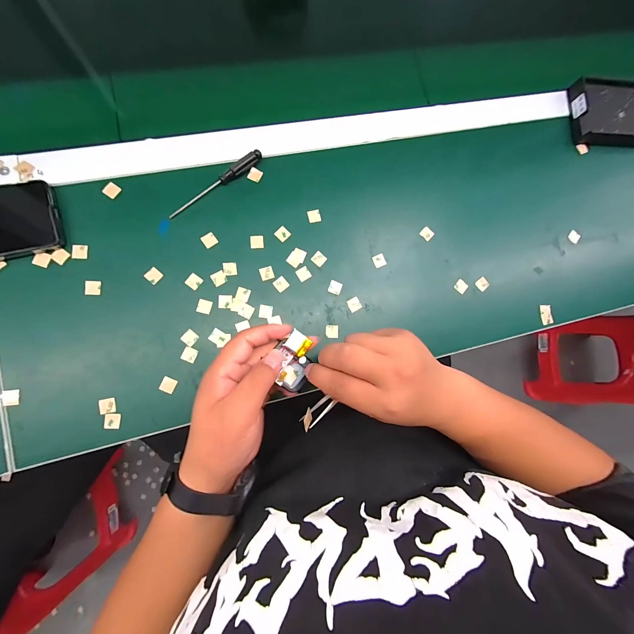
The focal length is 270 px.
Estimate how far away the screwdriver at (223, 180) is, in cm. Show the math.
Edges: (169, 218), (261, 153)
True span across the line of sight ~ 13.7 cm
Span in pixels = sqrt((261 - 169)**2 + (218 - 153)**2) = 113 px
Distance from the camera = focal length * true span / span in pixels = 270 * 13.7 / 113 = 32.7 cm
